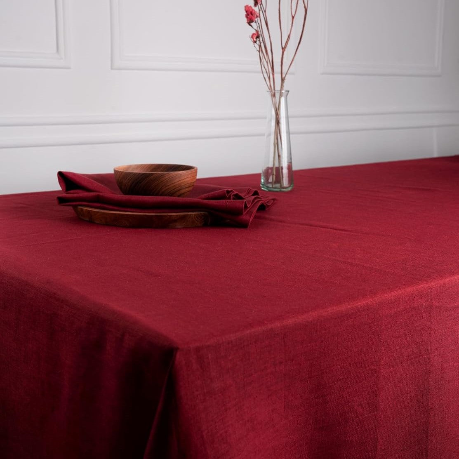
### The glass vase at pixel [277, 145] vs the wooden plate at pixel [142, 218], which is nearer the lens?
The wooden plate.

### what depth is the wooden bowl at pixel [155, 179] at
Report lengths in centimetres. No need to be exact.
About 150 cm.

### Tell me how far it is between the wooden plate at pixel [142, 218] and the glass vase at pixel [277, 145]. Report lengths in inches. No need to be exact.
About 17 in.

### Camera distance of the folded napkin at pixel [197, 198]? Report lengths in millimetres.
About 1454 mm.

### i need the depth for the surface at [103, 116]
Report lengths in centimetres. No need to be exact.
About 208 cm.

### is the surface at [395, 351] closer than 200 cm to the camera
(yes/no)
Yes.

